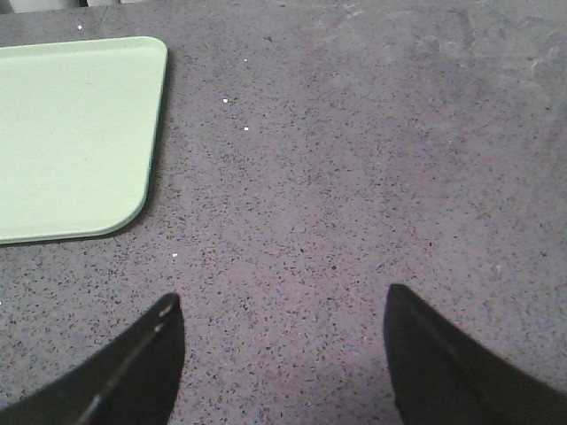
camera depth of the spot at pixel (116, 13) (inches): 21.7
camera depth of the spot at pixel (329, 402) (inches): 10.1
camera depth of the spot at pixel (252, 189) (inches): 14.2
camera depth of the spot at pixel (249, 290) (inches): 11.9
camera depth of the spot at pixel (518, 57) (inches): 17.8
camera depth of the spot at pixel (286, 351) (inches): 10.9
